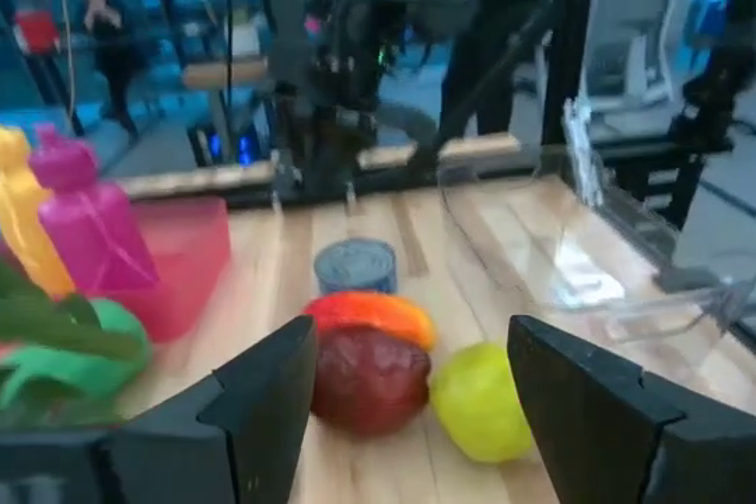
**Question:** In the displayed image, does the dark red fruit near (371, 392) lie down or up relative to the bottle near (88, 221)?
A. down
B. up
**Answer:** A.

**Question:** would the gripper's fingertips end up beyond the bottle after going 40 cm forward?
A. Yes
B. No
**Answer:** A.

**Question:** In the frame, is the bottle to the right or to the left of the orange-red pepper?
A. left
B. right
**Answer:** A.

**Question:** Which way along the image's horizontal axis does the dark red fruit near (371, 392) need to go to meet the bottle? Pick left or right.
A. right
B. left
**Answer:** B.

